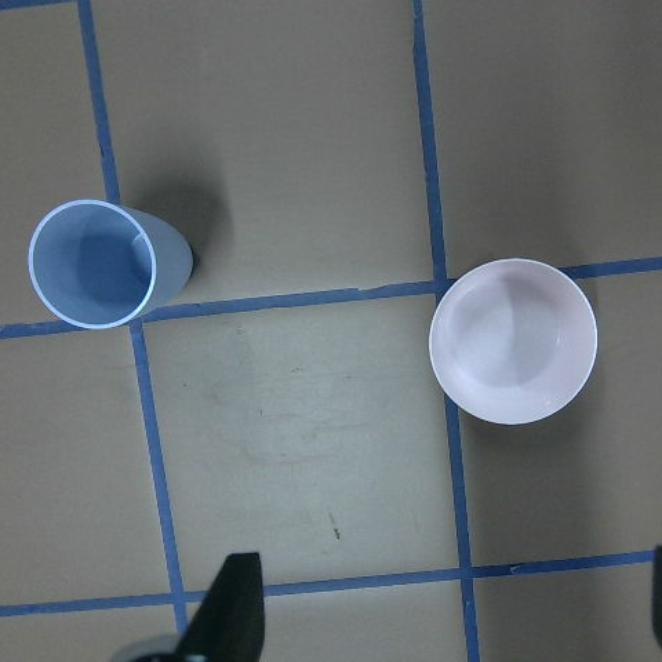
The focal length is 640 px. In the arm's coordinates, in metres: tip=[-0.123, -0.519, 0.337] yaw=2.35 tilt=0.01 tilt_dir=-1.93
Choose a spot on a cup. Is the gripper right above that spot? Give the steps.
Cup: pixel (106, 262)
Spot straight below the gripper: (424, 361)
Gap right in the picture ~ -0.232 m
Gap up in the picture ~ 0.082 m
Picture right, in the arm's axes = (cos(yaw), sin(yaw)) = (cos(2.35), sin(2.35)) = (-0.703, 0.711)
Picture up, in the arm's axes = (-sin(yaw), cos(yaw)) = (-0.711, -0.703)
Move = gap right * picture right + gap up * picture up = -0.232 * (-0.703, 0.711) + 0.082 * (-0.711, -0.703) = (0.105, -0.223) m
Target = tip + move = (-0.123, -0.519) + (0.105, -0.223) = (-0.018, -0.742) m
Distance to move = sqrt(0.105**2 + (-0.223)**2) = 0.246 m
Lined up (within 0.02 m)? 0.246 >= 0.02, so no
